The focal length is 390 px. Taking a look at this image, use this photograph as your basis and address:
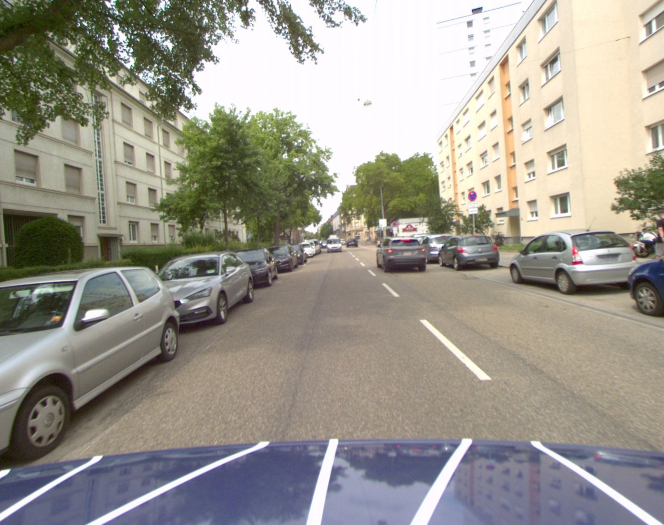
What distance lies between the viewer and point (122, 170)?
94.7 feet

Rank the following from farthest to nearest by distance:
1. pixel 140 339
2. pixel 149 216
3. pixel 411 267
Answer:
pixel 149 216
pixel 411 267
pixel 140 339

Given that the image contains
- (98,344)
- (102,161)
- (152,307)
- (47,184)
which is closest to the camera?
(98,344)

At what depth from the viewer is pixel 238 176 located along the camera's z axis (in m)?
24.2

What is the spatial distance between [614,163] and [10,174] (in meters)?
30.4

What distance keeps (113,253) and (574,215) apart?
2969 centimetres

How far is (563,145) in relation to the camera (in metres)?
22.3

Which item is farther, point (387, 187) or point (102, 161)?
point (387, 187)

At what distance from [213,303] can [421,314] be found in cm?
422

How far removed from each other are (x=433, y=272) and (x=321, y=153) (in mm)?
35682

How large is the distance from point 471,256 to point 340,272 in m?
6.07

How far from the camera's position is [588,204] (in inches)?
813

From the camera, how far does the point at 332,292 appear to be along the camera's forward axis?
1207 cm

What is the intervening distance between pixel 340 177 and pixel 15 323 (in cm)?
4521

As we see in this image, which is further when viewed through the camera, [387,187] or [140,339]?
[387,187]

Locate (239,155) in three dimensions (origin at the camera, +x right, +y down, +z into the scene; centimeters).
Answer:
(-562, -653, 2362)

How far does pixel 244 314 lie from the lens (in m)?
9.56

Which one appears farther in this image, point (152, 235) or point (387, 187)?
point (387, 187)

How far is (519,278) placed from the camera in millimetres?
11573

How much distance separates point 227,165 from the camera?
22.7 m

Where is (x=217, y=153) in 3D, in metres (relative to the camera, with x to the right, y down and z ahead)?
(-6.63, -6.34, 22.58)

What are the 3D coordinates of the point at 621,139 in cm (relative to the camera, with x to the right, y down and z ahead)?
(1517, -647, 2022)

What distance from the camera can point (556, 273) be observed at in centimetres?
952
